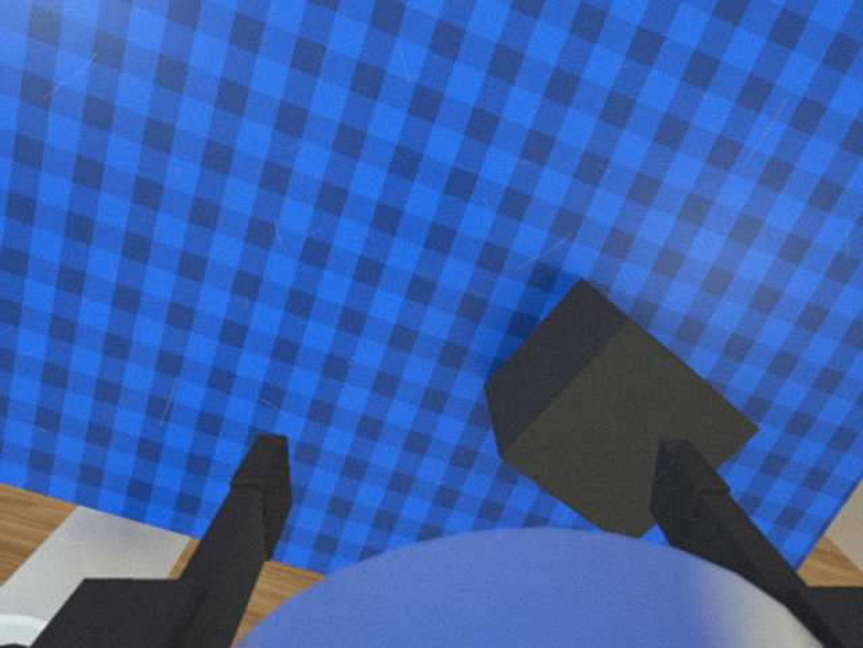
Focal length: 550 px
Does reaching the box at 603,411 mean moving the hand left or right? right
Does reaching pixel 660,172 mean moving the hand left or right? right
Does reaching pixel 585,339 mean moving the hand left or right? right
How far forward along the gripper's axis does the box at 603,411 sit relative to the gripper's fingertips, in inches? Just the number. 4.0
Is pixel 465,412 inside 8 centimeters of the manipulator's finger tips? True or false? False
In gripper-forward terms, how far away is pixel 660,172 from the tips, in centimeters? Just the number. 17.2
